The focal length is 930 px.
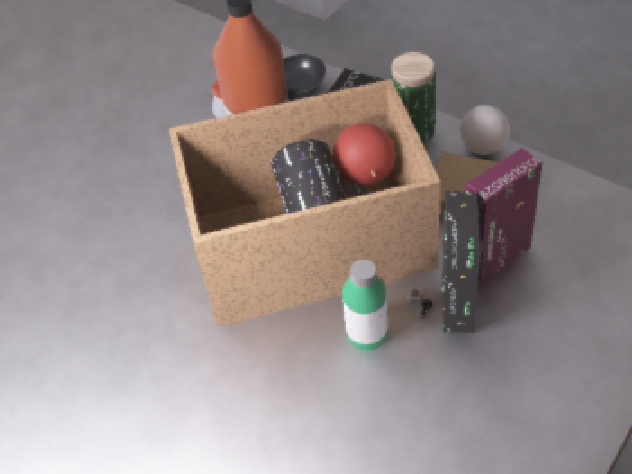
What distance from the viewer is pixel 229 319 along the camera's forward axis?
47.71 inches

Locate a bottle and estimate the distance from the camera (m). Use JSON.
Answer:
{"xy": [366, 307], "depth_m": 1.104}

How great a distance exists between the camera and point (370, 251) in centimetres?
118.1

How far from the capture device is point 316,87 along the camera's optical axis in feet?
4.93

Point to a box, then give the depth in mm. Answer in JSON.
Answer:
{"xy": [460, 262], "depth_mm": 1068}

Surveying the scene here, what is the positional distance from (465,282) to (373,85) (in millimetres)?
309

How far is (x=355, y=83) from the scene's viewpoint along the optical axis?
1385 mm

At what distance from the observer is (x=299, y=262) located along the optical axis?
1161 mm

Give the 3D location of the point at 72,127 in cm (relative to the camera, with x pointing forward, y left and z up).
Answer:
(148.4, 37.9, 17.3)

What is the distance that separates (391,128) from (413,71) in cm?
9.6

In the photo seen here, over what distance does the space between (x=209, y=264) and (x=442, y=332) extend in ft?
1.00

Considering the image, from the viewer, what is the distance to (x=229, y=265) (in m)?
1.13

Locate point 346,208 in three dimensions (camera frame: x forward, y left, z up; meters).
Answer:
(1.109, -0.036, 0.034)

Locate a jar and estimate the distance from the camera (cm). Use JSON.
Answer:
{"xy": [416, 91], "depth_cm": 130.9}

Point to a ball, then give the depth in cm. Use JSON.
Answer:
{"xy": [485, 130], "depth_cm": 132.1}

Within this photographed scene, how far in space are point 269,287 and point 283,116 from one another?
0.751ft

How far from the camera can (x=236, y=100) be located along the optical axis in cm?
121.9

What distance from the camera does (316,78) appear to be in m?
1.51
